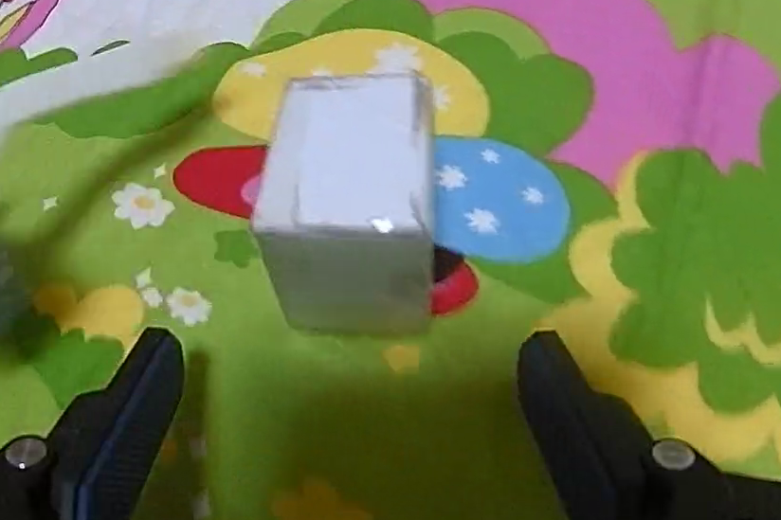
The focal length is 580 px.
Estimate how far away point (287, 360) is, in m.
0.128
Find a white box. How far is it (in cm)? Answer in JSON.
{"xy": [345, 192], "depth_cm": 10.6}
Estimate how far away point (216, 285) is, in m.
0.143
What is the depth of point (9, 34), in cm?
24.0
